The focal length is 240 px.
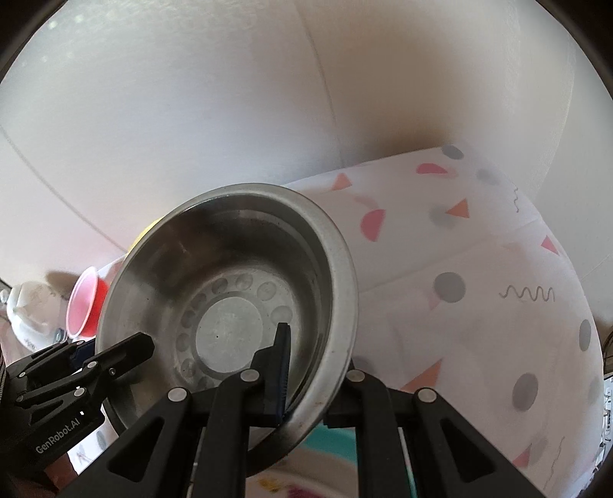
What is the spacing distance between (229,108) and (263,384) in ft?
0.838

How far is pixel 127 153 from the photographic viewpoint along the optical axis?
20.2 centimetres

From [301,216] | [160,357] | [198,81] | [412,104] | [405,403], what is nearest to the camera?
[405,403]

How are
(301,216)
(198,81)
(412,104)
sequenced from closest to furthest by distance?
(301,216) < (198,81) < (412,104)

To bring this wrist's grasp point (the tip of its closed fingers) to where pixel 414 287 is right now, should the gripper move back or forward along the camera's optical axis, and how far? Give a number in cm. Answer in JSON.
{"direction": "forward", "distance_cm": 4.5}

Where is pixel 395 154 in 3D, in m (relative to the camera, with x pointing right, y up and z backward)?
(0.128, 0.152, -0.282)

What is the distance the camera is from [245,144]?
245mm

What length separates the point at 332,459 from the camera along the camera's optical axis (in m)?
0.123

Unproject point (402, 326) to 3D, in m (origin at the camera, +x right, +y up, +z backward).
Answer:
(0.076, -0.047, -0.165)

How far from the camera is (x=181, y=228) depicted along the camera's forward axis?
0.148 meters

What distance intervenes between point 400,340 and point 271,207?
0.132 meters

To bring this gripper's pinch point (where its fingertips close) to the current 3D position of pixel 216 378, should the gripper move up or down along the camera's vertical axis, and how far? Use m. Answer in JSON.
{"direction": "down", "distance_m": 0.031}

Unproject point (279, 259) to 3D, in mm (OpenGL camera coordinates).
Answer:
(-14, 3, -139)

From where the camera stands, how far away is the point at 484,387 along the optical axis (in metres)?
0.125

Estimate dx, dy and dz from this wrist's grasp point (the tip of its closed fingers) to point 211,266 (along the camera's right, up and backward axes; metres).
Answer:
(-0.066, 0.035, -0.028)

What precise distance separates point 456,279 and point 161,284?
23.3cm

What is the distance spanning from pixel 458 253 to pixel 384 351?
0.355ft

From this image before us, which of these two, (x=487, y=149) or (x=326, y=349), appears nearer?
(x=326, y=349)

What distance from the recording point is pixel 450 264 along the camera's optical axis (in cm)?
17.3

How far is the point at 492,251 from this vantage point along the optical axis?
164 millimetres

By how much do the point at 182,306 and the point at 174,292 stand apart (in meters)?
0.013

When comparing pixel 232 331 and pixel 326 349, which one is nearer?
pixel 326 349

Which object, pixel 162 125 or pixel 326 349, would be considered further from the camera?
pixel 162 125

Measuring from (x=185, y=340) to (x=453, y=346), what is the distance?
0.199 metres

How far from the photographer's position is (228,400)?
0.061 m

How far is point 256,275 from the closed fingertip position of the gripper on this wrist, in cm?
4.7

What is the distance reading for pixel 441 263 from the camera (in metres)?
0.177
